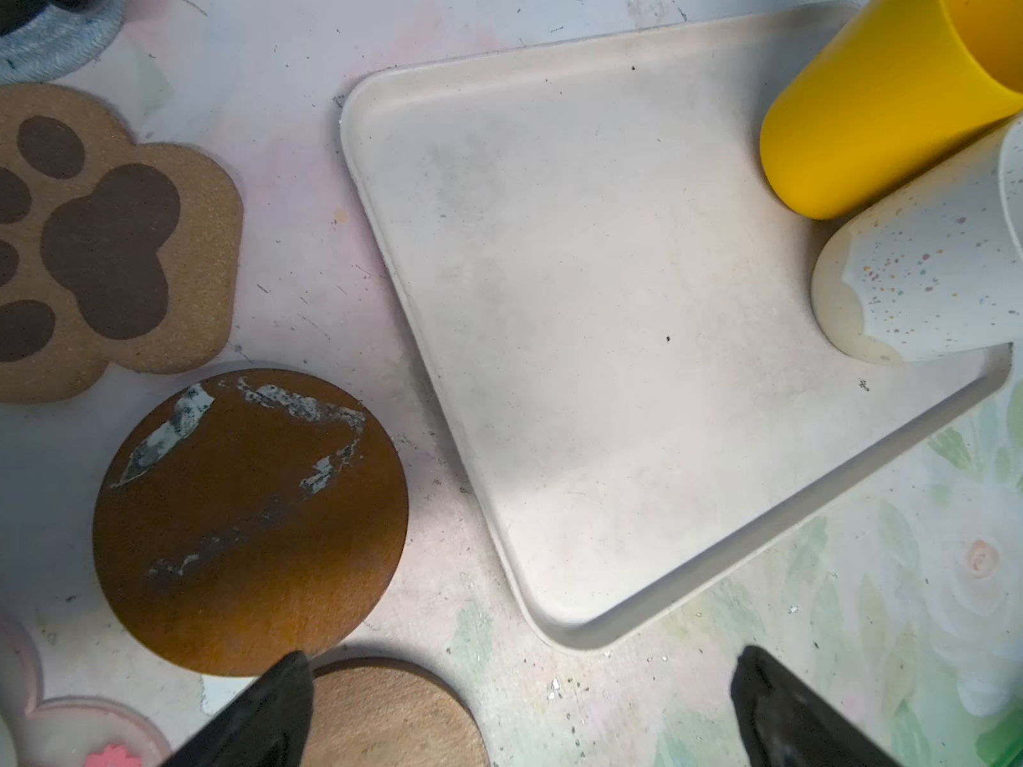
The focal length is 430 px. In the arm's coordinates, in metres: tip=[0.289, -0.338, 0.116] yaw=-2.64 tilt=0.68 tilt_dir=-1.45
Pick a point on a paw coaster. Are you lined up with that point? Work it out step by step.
Paw coaster: pixel (83, 230)
Where the gripper would land if lowered vertically: (449, 575)
Offset right in the picture: about -0.145 m
Offset up in the picture: about 0.130 m
Picture right, in the arm's axes = (cos(yaw), sin(yaw)) = (cos(-2.64), sin(-2.64)) = (-0.877, -0.481)
Picture up, in the arm's axes = (-sin(yaw), cos(yaw)) = (0.481, -0.877)
Move = offset right * picture right + offset up * picture up = -0.145 * (-0.877, -0.481) + 0.130 * (0.481, -0.877) = (0.190, -0.044) m
Goal = tip + move = (0.289, -0.338) + (0.190, -0.044) = (0.479, -0.382) m
Distance to move = sqrt(0.190^2 + (-0.044)^2) = 0.195 m
Lined up (within 0.02 m)? 0.195 >= 0.02, so no
